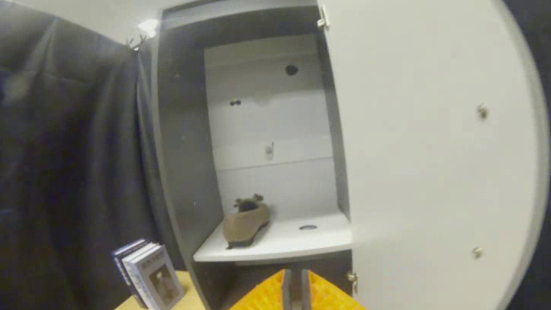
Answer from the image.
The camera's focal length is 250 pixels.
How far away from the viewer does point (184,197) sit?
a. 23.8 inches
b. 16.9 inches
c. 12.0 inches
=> b. 16.9 inches
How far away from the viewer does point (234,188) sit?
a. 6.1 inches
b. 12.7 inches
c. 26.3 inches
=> c. 26.3 inches
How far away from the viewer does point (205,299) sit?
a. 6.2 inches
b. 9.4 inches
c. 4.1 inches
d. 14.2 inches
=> d. 14.2 inches
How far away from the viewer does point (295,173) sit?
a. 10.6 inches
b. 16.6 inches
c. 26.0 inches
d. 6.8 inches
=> c. 26.0 inches
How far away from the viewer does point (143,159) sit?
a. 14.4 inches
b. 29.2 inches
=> b. 29.2 inches
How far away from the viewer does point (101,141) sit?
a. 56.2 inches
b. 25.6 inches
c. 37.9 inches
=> b. 25.6 inches
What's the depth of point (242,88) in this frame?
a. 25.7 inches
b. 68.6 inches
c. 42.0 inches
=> a. 25.7 inches
